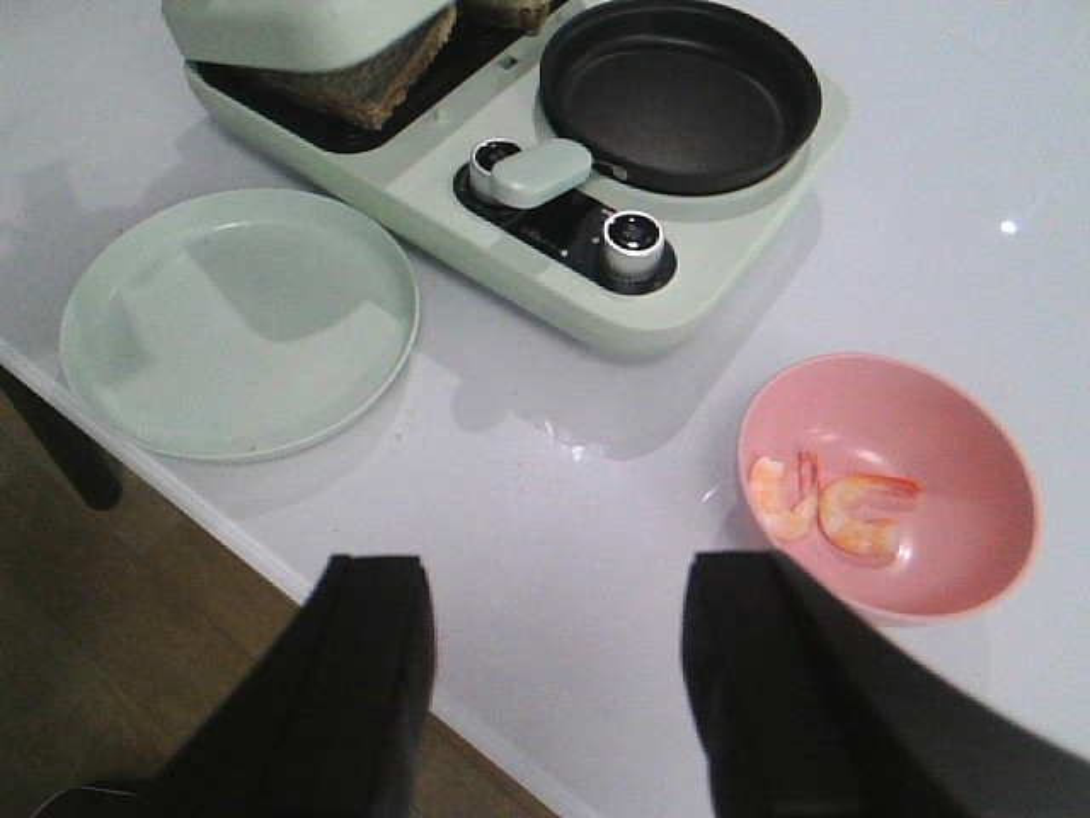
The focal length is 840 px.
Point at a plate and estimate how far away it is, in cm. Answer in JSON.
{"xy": [244, 322], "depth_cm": 46.7}
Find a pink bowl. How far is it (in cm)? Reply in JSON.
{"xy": [869, 413], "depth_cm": 42.3}
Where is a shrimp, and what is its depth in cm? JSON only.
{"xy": [789, 524], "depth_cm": 40.6}
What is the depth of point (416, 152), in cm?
46.9
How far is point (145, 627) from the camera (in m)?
1.141
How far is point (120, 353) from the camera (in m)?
0.451
